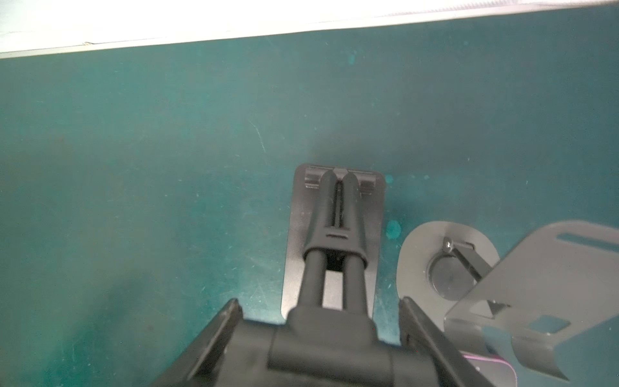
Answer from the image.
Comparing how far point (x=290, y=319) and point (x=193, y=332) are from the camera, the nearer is point (x=290, y=319).
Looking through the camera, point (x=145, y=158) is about 21.5 centimeters away.
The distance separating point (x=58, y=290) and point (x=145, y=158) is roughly 14.5 centimeters.
